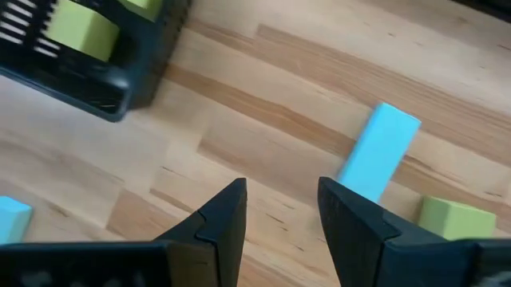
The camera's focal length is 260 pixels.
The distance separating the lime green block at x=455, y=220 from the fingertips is 13.3 centimeters.
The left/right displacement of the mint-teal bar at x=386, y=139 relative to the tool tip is 7.9 centimeters to the right.
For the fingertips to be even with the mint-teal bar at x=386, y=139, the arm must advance 7.8 centimeters.
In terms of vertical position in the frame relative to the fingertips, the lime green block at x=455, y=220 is further down.
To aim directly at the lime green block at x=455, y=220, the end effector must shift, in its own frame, down.
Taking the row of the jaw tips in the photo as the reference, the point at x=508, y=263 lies below it.
